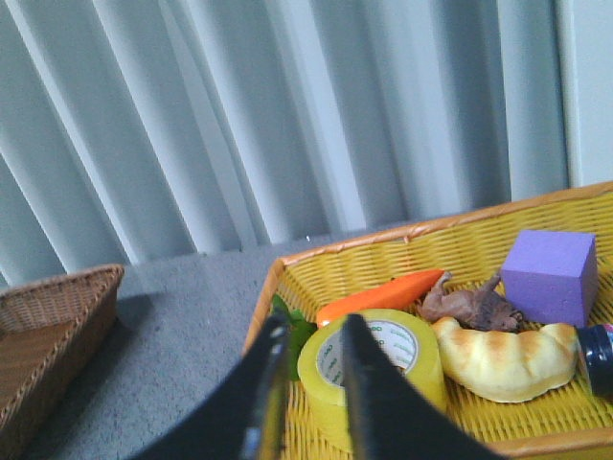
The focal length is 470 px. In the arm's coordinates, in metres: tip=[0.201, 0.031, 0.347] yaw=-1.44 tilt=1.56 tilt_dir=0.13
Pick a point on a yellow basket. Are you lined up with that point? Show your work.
Yellow basket: at (569, 409)
Going straight down, the gripper lands: below the image
Error right in the image ≈ 0.119 m
Error up in the image ≈ 0.156 m
Image right, in the arm's axes = (cos(yaw), sin(yaw)) = (cos(-1.44), sin(-1.44)) = (0.130, -0.991)
Image up, in the arm's axes = (-sin(yaw), cos(yaw)) = (0.991, 0.130)
Move = error right × image right + error up × image up = 0.119 × (0.130, -0.991) + 0.156 × (0.991, 0.130) = (0.170, -0.098) m
New position = tip + move = (0.201, 0.031) + (0.170, -0.098) = (0.371, -0.067) m
Distance to move = √(0.170² + (-0.098)²) = 0.196 m
Lined up (within 0.02 m)? 0.196 ≥ 0.02, so no
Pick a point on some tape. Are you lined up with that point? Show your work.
Tape: at (407, 339)
Going straight down, the gripper lands: below the image
Error right in the image ≈ 0.029 m
Error up in the image ≈ 0.215 m
Image right, in the arm's axes = (cos(yaw), sin(yaw)) = (cos(-1.44), sin(-1.44)) = (0.130, -0.991)
Image up, in the arm's axes = (-sin(yaw), cos(yaw)) = (0.991, 0.130)
Move = error right × image right + error up × image up = 0.029 × (0.130, -0.991) + 0.215 × (0.991, 0.130) = (0.217, -0.001) m
New position = tip + move = (0.201, 0.031) + (0.217, -0.001) = (0.418, 0.030) m
Distance to move = √(0.217² + (-0.001)²) = 0.217 m
Lined up (within 0.02 m)? 0.217 ≥ 0.02, so no
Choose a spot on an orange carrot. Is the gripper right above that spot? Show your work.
Orange carrot: at (398, 292)
Going straight down, the gripper lands: below the image
Error right in the image ≈ 0.037 m
Error up in the image ≈ 0.301 m
Image right, in the arm's axes = (cos(yaw), sin(yaw)) = (cos(-1.44), sin(-1.44)) = (0.130, -0.991)
Image up, in the arm's axes = (-sin(yaw), cos(yaw)) = (0.991, 0.130)
Move = error right × image right + error up × image up = 0.037 × (0.130, -0.991) + 0.301 × (0.991, 0.130) = (0.303, 0.002) m
New position = tip + move = (0.201, 0.031) + (0.303, 0.002) = (0.504, 0.033) m
Distance to move = √(0.303² + 0.002²) = 0.303 m
Lined up (within 0.02 m)? 0.303 ≥ 0.02, so no
